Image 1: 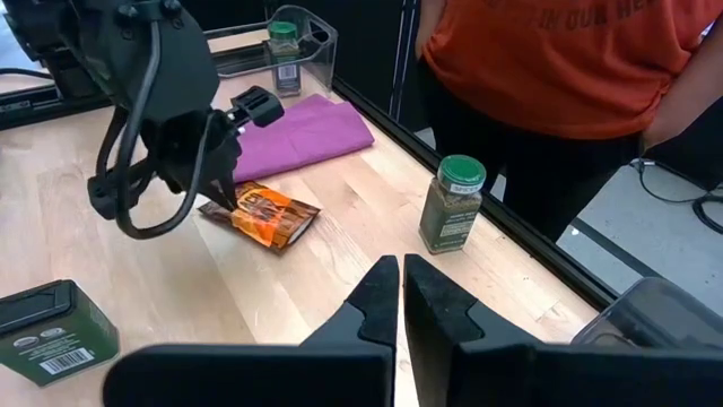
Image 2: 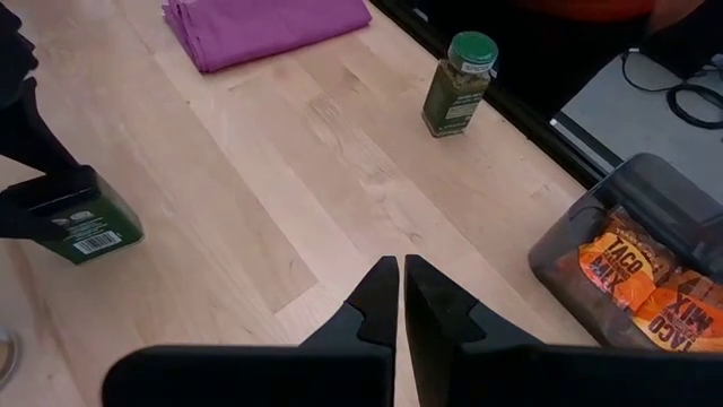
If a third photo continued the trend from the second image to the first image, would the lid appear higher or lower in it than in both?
lower
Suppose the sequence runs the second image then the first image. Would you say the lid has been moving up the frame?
no
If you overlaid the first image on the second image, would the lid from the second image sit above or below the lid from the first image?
above
